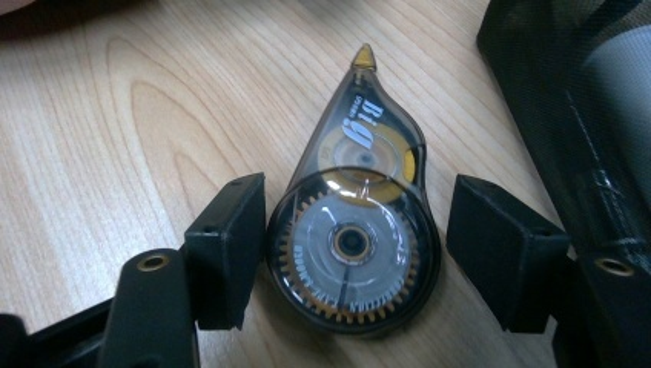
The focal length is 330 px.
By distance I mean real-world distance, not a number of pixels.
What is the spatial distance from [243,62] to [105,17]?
6.8 cm

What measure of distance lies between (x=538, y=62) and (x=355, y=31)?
0.074 meters

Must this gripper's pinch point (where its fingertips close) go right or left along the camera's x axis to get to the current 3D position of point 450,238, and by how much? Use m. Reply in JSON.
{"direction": "right", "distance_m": 0.026}

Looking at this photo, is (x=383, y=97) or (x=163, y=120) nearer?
(x=383, y=97)

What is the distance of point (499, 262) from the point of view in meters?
0.072

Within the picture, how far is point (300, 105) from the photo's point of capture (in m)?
0.130

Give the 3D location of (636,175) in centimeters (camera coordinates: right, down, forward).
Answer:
(9.8, -0.3, 10.4)

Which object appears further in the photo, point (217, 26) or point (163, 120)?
point (217, 26)

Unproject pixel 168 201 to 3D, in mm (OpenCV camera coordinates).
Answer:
(-52, 6, 111)

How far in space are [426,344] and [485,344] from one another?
0.018 m

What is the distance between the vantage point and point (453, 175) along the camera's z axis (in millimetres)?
119

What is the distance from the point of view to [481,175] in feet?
0.393

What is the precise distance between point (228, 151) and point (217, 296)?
2.54 inches

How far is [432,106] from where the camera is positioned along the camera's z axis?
132mm

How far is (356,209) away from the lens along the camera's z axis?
8.3 centimetres

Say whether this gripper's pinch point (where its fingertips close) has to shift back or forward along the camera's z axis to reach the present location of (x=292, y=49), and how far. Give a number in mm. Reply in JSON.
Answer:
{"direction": "forward", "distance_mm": 29}

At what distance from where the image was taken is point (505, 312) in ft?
0.233

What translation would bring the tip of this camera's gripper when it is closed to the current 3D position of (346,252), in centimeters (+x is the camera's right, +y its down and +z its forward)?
(-0.4, 1.0, -3.1)

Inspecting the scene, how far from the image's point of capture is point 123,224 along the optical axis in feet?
0.351

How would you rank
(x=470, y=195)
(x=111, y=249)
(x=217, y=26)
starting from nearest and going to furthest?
(x=470, y=195), (x=111, y=249), (x=217, y=26)

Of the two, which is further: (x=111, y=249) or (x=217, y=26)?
(x=217, y=26)

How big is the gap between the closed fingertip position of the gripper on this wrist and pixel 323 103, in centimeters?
4.3

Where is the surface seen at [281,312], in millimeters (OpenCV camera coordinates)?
(-13, 38, 98)

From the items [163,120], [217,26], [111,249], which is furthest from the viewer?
[217,26]

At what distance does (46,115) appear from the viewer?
0.123m

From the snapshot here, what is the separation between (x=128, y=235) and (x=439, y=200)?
4.07 inches

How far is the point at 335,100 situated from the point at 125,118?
8.2cm
